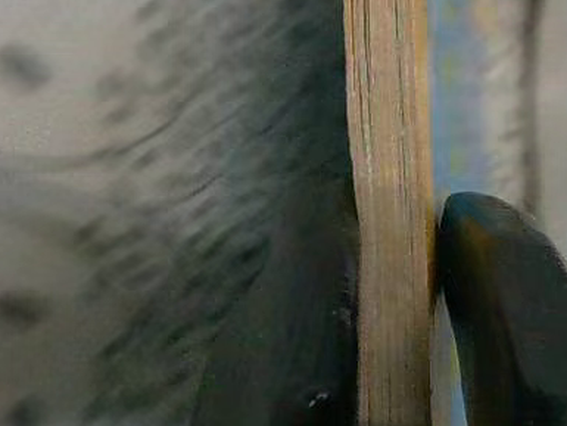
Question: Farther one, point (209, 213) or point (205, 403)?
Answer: point (209, 213)

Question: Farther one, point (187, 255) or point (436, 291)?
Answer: point (187, 255)

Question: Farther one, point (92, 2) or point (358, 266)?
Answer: point (92, 2)

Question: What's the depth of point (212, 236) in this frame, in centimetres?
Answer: roughly 12.0 centimeters

